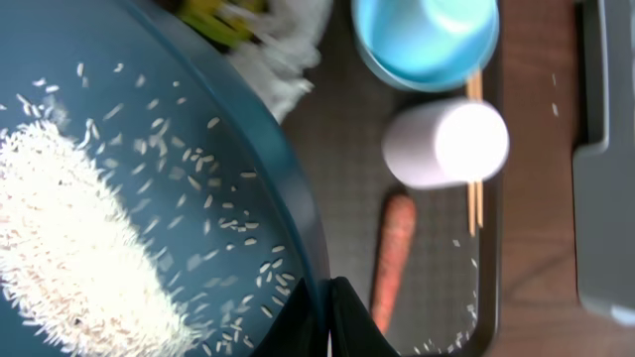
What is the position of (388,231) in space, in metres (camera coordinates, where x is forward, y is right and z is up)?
(0.286, 0.061, -0.046)

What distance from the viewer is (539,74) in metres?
0.32

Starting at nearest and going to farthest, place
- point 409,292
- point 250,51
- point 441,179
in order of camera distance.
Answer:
1. point 441,179
2. point 250,51
3. point 409,292

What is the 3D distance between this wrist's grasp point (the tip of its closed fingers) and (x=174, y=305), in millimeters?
78

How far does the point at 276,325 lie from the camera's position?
0.217 ft

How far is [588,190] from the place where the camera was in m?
0.31

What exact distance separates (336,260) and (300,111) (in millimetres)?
139

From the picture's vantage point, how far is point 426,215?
0.31 metres

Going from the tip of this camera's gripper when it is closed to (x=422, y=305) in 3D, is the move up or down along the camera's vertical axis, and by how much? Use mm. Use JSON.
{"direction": "down", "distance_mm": 88}

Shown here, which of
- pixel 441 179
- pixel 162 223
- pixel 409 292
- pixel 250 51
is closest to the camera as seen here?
pixel 162 223

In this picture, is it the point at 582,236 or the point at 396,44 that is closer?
the point at 396,44

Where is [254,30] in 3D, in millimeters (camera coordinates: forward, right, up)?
(281, -57, 131)

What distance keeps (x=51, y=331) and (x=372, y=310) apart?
0.23 meters

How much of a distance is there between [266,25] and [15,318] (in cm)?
25.8

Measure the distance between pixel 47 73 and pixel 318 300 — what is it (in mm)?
125

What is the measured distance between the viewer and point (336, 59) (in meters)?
0.29

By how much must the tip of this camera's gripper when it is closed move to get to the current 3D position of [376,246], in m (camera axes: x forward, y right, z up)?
(0.205, 0.054, -0.029)

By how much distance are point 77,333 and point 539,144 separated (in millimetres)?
388

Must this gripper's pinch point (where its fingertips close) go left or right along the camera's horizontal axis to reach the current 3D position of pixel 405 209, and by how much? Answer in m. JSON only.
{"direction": "right", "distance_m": 0.076}

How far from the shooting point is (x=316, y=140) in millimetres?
292

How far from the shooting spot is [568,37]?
32.1cm

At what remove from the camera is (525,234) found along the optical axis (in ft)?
1.05

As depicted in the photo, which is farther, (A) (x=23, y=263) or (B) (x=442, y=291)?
(B) (x=442, y=291)

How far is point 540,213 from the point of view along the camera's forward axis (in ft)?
1.06

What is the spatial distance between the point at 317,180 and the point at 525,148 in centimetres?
21.2

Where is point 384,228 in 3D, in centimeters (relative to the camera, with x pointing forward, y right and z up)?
(29.0, 5.8, -4.4)

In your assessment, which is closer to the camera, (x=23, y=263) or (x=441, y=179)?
(x=23, y=263)
